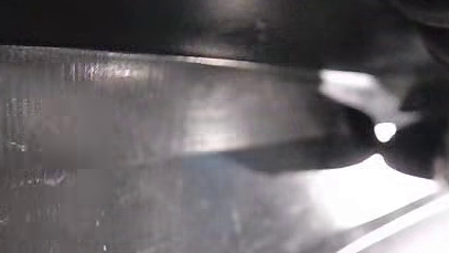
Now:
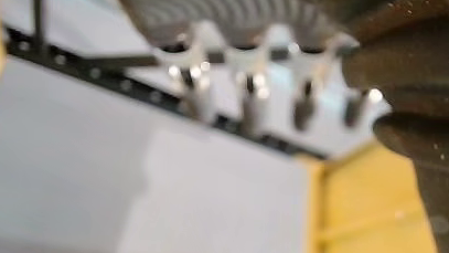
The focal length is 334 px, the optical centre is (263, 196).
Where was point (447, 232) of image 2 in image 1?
on the gripper
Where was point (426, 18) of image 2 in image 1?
on the gripper
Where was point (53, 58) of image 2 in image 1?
out of view
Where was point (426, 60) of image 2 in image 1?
on the gripper
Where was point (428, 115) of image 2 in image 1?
on the gripper
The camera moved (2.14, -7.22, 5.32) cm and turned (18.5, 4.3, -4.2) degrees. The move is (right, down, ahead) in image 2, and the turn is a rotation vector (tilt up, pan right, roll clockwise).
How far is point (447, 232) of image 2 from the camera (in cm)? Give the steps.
In image 1: it moves with the camera, so can't triangulate
Estimated depth ≈ 7.1 cm
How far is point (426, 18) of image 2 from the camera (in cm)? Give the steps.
In image 1: it moves with the camera, so can't triangulate
Estimated depth ≈ 5.4 cm
